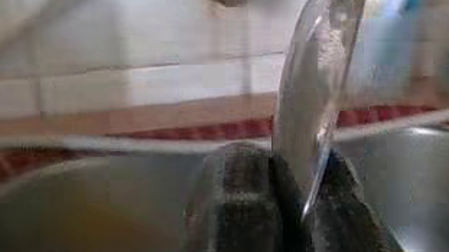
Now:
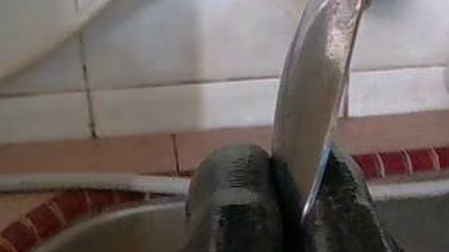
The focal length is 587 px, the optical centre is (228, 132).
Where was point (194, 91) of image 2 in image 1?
[121, 76]
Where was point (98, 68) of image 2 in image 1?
[42, 57]
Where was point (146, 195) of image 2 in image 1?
[79, 152]
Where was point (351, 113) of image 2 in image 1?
[252, 91]
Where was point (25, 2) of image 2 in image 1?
out of view
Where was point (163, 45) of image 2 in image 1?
[94, 38]
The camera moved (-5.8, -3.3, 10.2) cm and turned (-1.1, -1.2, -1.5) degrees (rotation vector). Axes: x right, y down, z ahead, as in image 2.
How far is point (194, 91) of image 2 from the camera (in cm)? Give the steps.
In image 1: (121, 76)
Lens distortion: small
With the camera's turn undone = (121, 76) rotated by (1.1, 1.2, 1.5) degrees = (135, 62)
Disparity in x = 135 - 194 = -59 px
Pixels from centre = 135 - 228 = -93 px
Depth = (focal length × move right - pixels from centre × move ahead) / disparity = (587 × (-5.8) - (-93) × 10.2) / (-59) = (-3404.6 - (-948.6)) / (-59) = -2456 / (-59) = 41.6 cm
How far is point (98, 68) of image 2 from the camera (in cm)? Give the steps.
In image 1: (42, 57)
Lens distortion: small
With the camera's turn undone = (42, 57) rotated by (1.1, 1.2, 1.5) degrees = (57, 41)
Disparity in x = 57 - 98 = -41 px
Pixels from centre = 57 - 228 = -171 px
Depth = (focal length × move right - pixels from centre × move ahead) / disparity = (587 × (-5.8) - (-171) × 10.2) / (-41) = (-3404.6 - (-1744.2)) / (-41) = -1660.4 / (-41) = 40.5 cm
